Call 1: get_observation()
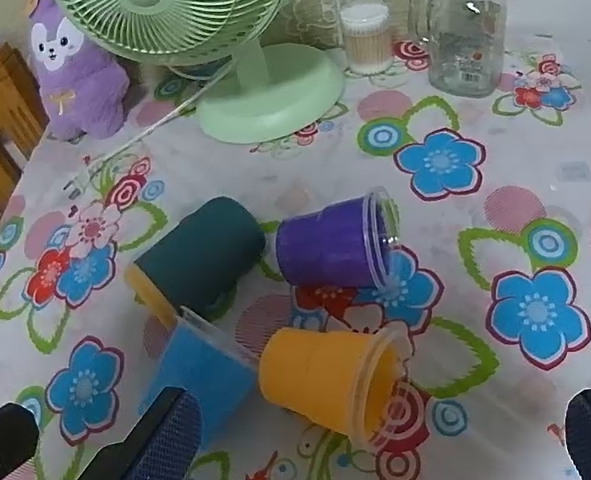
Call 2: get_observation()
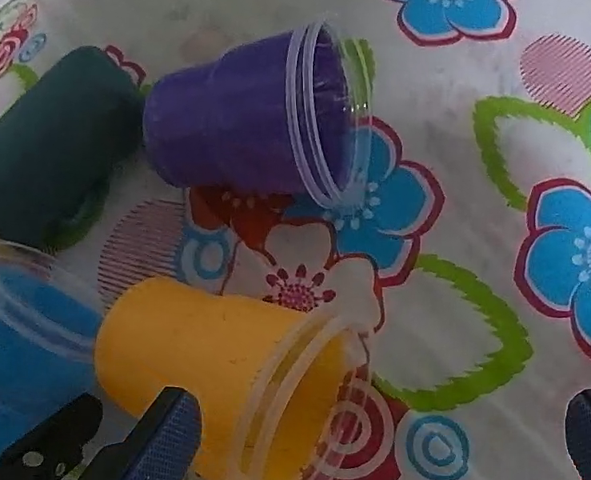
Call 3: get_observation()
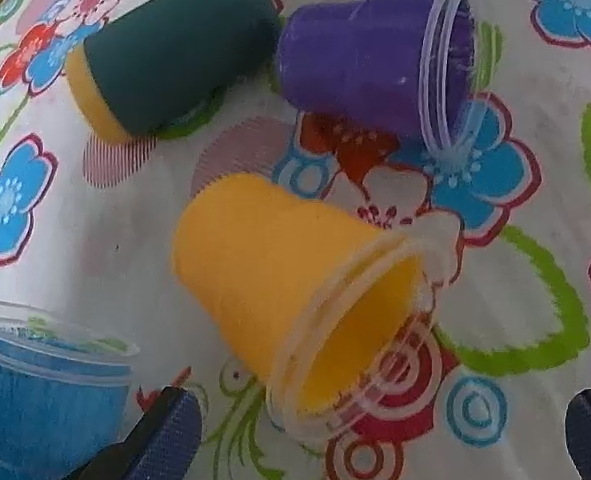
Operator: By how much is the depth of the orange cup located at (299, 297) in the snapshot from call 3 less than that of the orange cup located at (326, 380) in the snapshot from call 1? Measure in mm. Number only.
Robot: 144
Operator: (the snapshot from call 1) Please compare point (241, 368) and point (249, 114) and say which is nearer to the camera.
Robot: point (241, 368)
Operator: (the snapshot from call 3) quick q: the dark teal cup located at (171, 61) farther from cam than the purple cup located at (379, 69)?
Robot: yep
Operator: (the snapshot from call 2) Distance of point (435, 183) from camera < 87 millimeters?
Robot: nope
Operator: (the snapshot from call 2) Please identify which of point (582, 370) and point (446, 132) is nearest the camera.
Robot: point (582, 370)
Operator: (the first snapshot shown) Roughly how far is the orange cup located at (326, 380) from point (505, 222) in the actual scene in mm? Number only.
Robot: 213
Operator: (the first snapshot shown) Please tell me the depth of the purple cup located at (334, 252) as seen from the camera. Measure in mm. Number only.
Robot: 340
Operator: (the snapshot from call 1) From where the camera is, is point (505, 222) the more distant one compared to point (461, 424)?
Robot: yep
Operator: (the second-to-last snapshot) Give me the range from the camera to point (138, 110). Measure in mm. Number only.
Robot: 225
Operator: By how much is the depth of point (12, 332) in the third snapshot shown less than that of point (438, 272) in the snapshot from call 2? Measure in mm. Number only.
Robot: 56
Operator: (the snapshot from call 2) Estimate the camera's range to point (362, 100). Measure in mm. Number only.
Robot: 230
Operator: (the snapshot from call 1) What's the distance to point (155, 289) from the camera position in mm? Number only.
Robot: 359
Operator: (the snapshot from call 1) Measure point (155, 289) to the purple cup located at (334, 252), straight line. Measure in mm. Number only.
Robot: 138
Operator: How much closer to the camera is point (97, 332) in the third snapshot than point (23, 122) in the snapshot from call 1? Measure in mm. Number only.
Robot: 424
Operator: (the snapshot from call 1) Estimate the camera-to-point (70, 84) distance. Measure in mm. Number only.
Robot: 542
